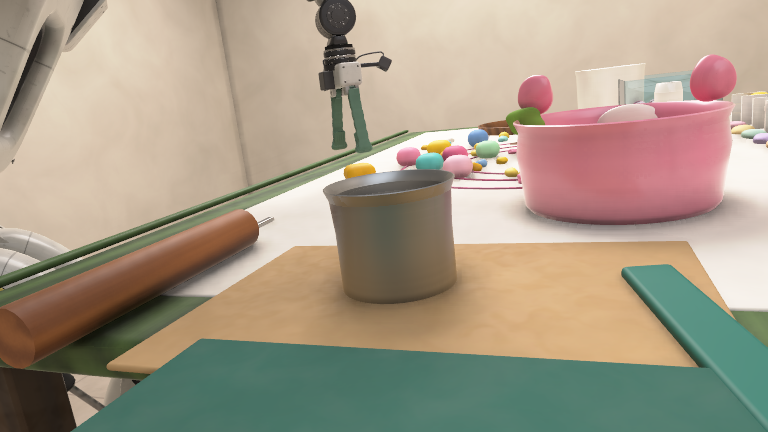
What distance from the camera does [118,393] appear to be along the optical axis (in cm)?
113.9

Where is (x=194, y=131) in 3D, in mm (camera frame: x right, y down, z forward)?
(-1256, -560, 3573)

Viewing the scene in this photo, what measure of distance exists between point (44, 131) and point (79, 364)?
100.41 inches

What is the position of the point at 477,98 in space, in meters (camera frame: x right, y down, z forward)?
(0.588, -0.739, 3.390)

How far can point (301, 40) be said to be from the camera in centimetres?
368.1

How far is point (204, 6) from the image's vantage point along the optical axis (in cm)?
370.9

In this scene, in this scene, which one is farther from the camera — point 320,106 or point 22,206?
point 320,106

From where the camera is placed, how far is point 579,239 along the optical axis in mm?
577

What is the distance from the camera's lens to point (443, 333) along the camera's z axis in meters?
0.393

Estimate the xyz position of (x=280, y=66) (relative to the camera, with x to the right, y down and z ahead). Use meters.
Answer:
(-0.726, -1.049, 3.782)

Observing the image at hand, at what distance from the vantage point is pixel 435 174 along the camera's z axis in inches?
20.50

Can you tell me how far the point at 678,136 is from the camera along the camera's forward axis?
0.572 metres

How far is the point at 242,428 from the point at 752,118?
1308 mm

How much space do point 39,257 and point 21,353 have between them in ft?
2.328

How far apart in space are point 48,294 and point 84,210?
264.5cm

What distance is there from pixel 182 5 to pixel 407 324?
12.008 feet

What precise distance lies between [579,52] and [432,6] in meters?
0.928

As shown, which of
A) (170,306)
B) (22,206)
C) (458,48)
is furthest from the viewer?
(458,48)

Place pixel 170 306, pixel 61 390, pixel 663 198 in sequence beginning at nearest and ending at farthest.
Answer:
pixel 170 306
pixel 663 198
pixel 61 390

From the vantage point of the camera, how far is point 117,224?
116.58 inches

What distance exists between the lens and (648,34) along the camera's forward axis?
299.5 cm

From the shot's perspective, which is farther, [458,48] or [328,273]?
[458,48]

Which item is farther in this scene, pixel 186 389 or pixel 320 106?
pixel 320 106
